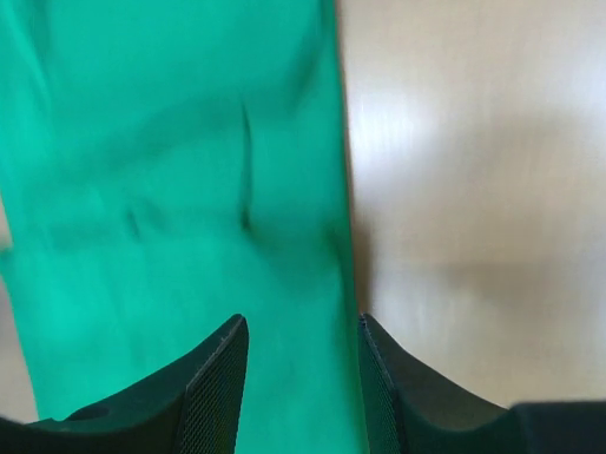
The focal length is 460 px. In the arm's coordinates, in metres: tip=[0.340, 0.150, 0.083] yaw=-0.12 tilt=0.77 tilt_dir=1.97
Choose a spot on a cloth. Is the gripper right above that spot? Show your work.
Cloth: at (159, 117)
Where the gripper would land: (371, 276)
Offset right in the picture: about -0.107 m
Offset up in the picture: about 0.074 m
Picture right, in the arm's axes = (cos(yaw), sin(yaw)) = (cos(-0.12), sin(-0.12)) = (0.993, -0.120)
Picture up, in the arm's axes = (-sin(yaw), cos(yaw)) = (0.120, 0.993)
Move = offset right * picture right + offset up * picture up = -0.107 * (0.993, -0.120) + 0.074 * (0.120, 0.993) = (-0.097, 0.086) m
New position = tip + move = (0.340, 0.150) + (-0.097, 0.086) = (0.243, 0.236) m
Length of the move = sqrt((-0.097)^2 + 0.086^2) = 0.130 m
Lined up (within 0.02 m)? 0.130 >= 0.02, so no
